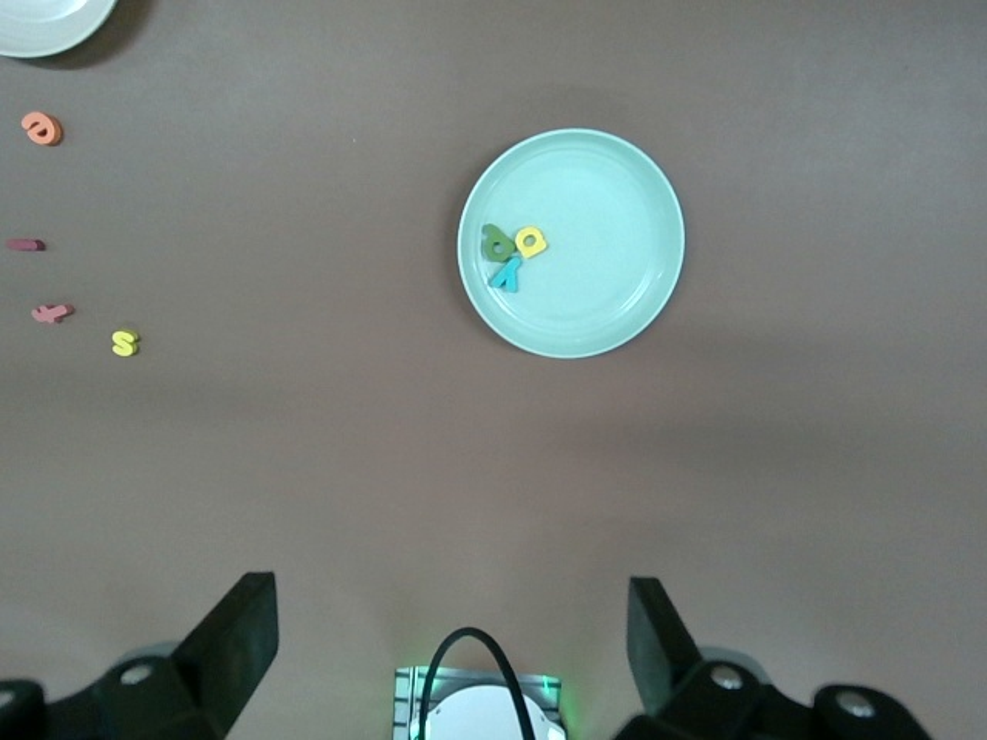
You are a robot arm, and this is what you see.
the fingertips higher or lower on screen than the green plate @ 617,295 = lower
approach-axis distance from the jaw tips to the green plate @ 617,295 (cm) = 40.4
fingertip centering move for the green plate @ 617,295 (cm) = right 12.7; up 8.5
